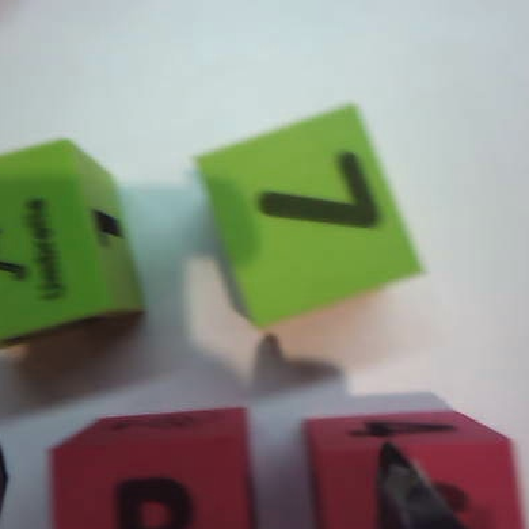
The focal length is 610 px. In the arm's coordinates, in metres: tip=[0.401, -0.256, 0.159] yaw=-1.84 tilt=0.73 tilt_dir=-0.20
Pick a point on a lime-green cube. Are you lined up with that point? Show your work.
Lime-green cube: at (16, 238)
Where the gripper would land if lowered straight down: (231, 415)
Offset right in the image ≈ -0.060 m
Offset up in the image ≈ 0.047 m
Image right, in the arm's axes = (cos(yaw), sin(yaw)) = (cos(-1.84), sin(-1.84)) = (-0.266, -0.964)
Image up, in the arm's axes = (-sin(yaw), cos(yaw)) = (0.964, -0.266)
Move = offset right * image right + offset up * image up = -0.060 * (-0.266, -0.964) + 0.047 * (0.964, -0.266) = (0.061, 0.045) m
Target = tip + move = (0.401, -0.256) + (0.061, 0.045) = (0.462, -0.211) m
Distance to move = sqrt(0.061^2 + 0.045^2) = 0.076 m
Lined up (within 0.02 m)? 0.076 >= 0.02, so no
